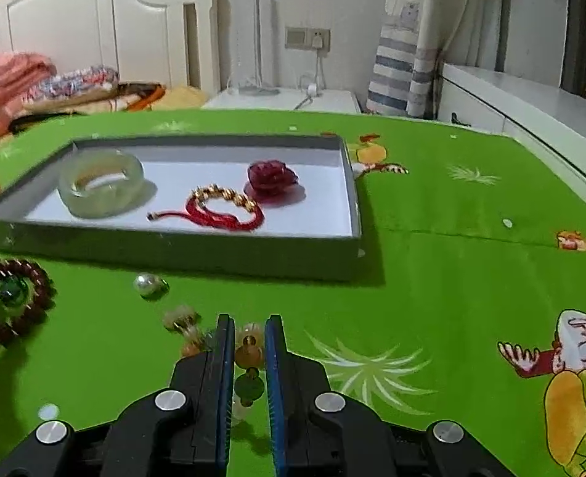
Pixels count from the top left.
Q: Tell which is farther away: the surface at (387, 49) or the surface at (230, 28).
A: The surface at (230, 28)
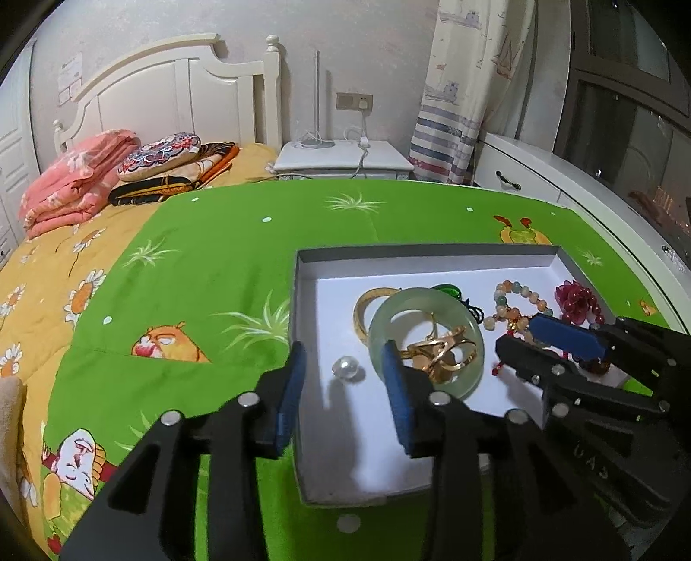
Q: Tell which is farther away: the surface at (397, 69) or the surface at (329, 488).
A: The surface at (397, 69)
